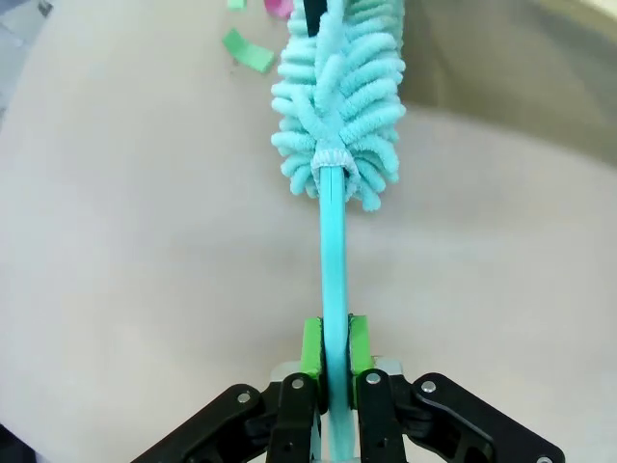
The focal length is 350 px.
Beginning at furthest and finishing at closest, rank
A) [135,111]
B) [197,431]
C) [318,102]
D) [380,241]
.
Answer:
[135,111] → [380,241] → [318,102] → [197,431]

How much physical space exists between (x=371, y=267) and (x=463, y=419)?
16.2cm

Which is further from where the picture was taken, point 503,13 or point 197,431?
point 503,13

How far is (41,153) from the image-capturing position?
0.274 meters

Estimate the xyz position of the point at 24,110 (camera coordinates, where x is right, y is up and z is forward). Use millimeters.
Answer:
(-332, 146, 283)

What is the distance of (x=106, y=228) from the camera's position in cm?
25.9

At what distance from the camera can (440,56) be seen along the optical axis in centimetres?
25.1

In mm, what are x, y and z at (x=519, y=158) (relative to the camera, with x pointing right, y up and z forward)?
(162, 62, 239)

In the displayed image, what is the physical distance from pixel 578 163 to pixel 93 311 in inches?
17.12

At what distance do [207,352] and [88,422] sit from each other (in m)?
0.157

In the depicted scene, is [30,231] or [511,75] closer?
[511,75]

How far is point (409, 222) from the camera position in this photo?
241mm

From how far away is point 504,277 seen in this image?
0.232 m

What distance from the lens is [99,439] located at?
0.244 m

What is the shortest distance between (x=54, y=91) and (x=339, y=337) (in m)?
0.382

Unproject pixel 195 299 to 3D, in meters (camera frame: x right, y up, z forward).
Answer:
(-0.088, -0.046, 0.248)

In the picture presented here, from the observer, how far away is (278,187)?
0.821 ft

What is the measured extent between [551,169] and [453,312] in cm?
14.4

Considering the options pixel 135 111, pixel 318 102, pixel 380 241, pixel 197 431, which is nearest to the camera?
pixel 197 431

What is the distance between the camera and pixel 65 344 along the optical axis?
254 millimetres

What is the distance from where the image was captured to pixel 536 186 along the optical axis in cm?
23.6

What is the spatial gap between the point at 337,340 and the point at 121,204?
0.224m

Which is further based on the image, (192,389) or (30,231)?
(30,231)
